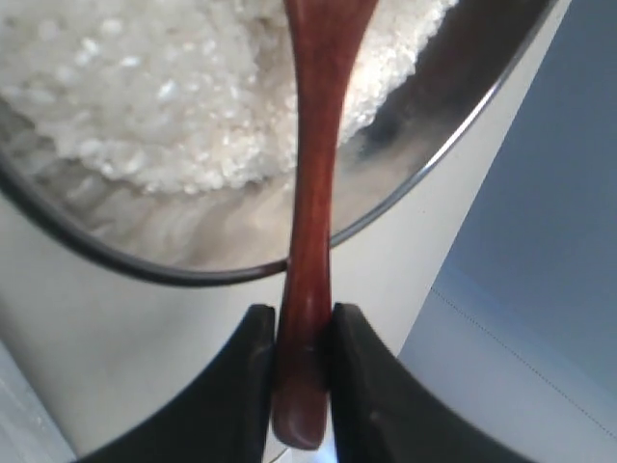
The surface at x=91, y=110 and the surface at x=522, y=268: distance in centimetres? 72.8 centimeters.
nearer the camera? the dark reddish-brown wooden spoon located at x=313, y=183 or the surface at x=599, y=194
It may not be in the frame, in which case answer NOT_FOUND. The dark reddish-brown wooden spoon located at x=313, y=183.
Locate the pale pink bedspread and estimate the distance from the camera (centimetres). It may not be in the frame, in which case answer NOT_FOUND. NOT_FOUND
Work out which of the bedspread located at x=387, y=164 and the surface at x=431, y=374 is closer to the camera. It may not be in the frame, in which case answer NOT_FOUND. NOT_FOUND
How far is the white rice located at x=164, y=96 from me, looking through this camera in centimetres? It may not be in the frame, in which case answer NOT_FOUND. 8.4 centimeters.
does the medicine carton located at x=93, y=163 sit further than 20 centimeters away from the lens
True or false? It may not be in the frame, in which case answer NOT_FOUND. NOT_FOUND
Where in the image can you see the metal bowl? It may not be in the frame, in which case answer NOT_FOUND. x=452, y=88
